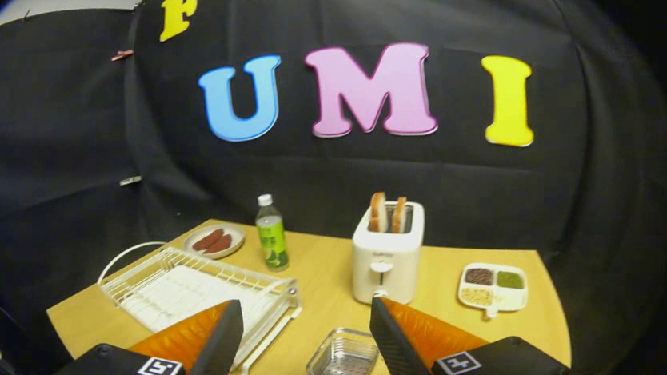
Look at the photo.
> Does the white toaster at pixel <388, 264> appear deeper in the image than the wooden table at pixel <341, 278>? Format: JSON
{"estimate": false}
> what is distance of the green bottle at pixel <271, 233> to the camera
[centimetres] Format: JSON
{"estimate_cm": 55.4}
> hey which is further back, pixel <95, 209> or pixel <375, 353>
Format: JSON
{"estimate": "pixel <95, 209>"}
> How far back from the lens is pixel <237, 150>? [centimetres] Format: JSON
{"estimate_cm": 83.0}
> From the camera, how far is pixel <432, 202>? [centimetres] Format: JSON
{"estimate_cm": 71.3}
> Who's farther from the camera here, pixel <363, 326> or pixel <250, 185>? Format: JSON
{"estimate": "pixel <250, 185>"}
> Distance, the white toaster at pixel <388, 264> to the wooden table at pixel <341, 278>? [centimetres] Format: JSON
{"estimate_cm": 18.8}
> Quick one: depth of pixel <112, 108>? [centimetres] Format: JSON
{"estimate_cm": 79.8}
